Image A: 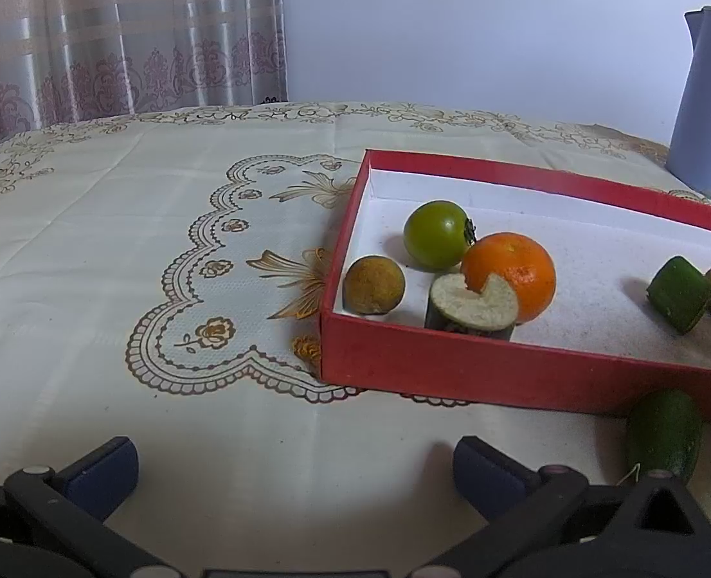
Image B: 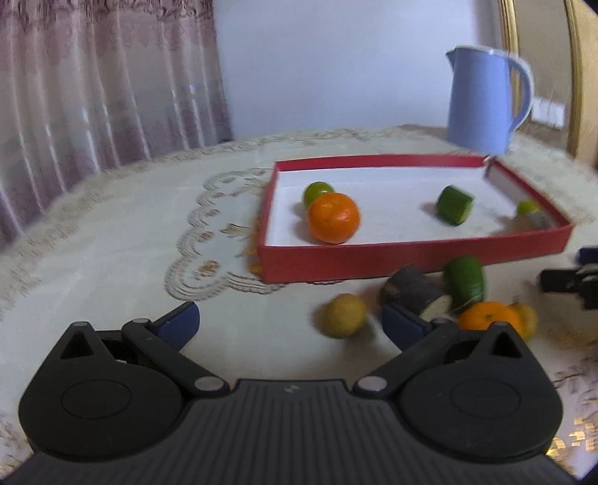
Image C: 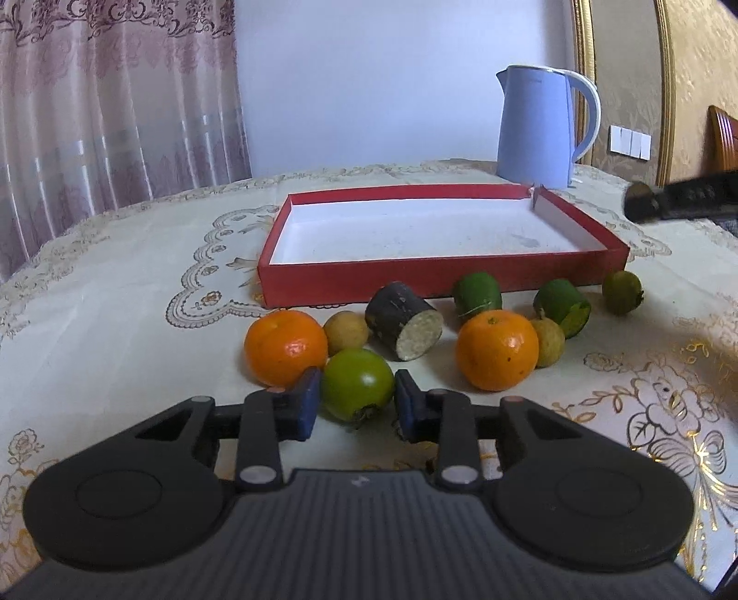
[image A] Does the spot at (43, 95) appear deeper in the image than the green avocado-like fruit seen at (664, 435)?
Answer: Yep
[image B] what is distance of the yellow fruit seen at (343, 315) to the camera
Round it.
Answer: About 0.15 m
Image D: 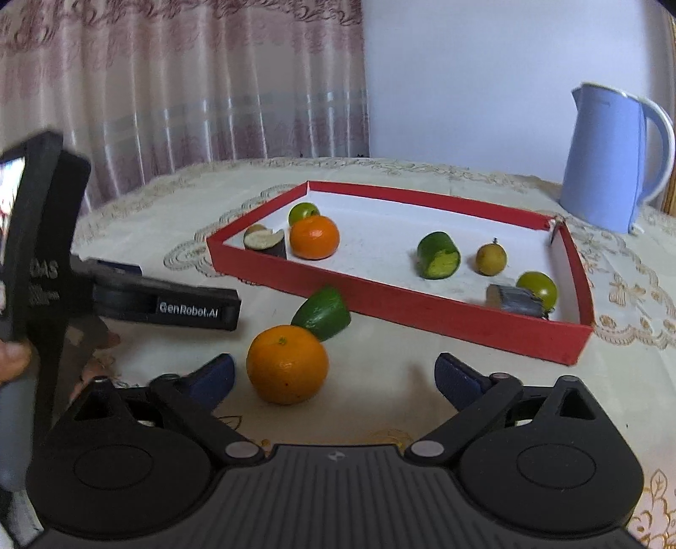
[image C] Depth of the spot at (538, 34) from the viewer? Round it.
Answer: About 0.79 m
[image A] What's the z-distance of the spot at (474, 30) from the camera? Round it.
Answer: About 1.00 m
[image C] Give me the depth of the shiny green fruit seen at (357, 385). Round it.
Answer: About 0.14 m
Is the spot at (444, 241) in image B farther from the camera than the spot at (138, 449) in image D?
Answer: Yep
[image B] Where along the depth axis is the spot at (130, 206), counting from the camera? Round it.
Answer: About 0.36 m
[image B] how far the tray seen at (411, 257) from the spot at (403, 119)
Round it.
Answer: About 1.07 m
